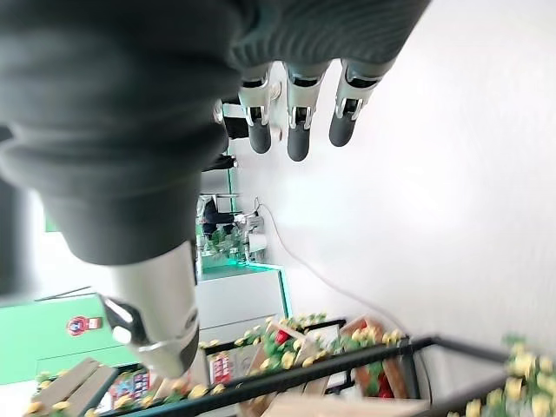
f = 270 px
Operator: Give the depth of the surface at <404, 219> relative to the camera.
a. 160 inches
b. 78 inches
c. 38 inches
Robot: c
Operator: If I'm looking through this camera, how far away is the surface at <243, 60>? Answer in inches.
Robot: 3 inches
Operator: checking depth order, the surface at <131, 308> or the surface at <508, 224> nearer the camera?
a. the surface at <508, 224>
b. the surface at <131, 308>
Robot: b
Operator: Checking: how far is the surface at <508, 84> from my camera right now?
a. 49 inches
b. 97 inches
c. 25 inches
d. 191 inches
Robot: c
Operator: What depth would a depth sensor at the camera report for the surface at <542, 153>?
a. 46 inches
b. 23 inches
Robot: b
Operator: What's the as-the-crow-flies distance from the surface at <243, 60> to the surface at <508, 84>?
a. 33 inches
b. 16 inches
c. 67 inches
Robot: a
